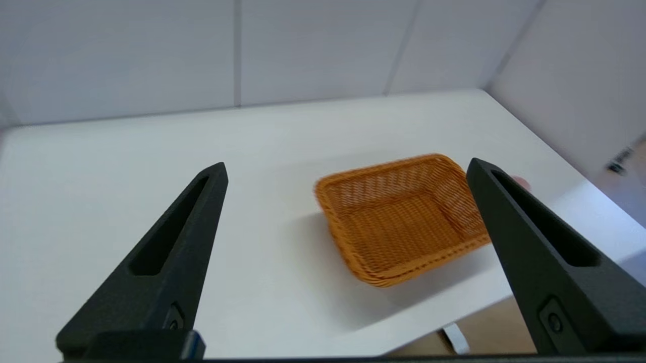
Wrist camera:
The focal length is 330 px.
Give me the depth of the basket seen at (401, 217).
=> 59.8 cm
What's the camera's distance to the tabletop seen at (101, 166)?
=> 55.1 cm
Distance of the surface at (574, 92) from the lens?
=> 81.7 cm
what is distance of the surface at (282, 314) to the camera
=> 45.5 cm
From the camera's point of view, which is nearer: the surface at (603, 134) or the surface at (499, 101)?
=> the surface at (603, 134)
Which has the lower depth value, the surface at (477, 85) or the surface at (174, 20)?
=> the surface at (174, 20)
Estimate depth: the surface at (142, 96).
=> 61.7 cm
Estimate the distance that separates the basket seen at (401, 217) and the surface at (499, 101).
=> 66.1 cm
